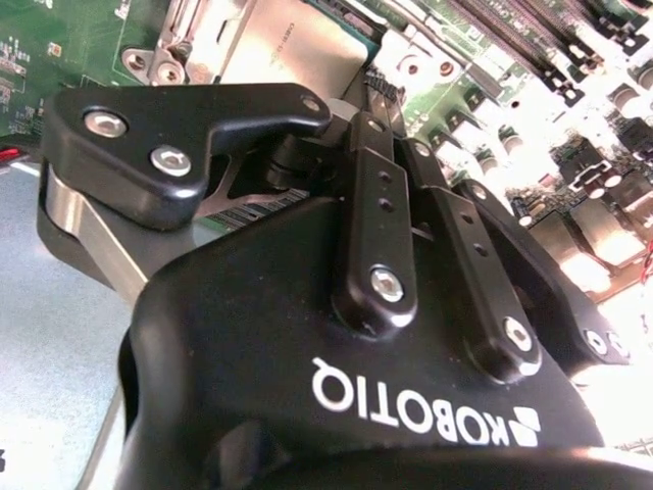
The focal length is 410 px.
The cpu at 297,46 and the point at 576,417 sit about 12 centimetres from each other.
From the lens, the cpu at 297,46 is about 13 centimetres away.
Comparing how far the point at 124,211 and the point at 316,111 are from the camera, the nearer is the point at 124,211.
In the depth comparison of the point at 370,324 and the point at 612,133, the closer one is the point at 370,324.
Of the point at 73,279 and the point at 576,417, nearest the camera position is the point at 576,417.
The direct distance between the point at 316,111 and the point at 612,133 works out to 13 centimetres.
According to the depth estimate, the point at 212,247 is 6 centimetres from the camera.
